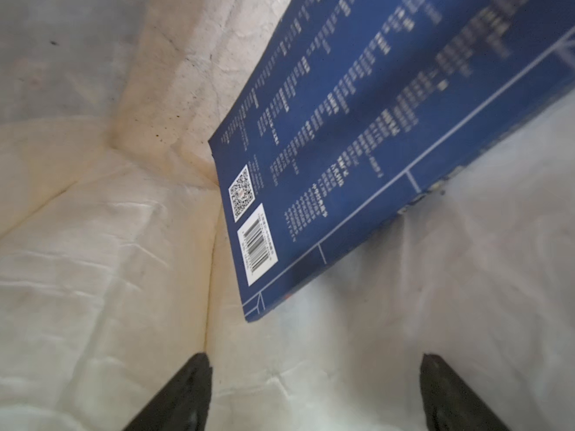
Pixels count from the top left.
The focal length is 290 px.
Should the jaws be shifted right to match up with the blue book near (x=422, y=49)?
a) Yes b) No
a
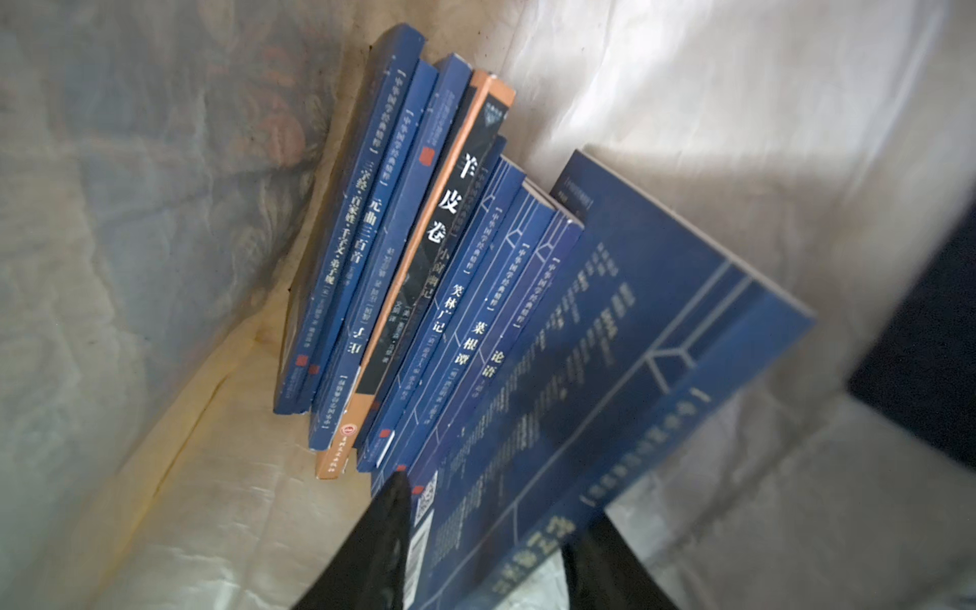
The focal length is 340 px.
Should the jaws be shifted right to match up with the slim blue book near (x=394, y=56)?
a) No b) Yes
a
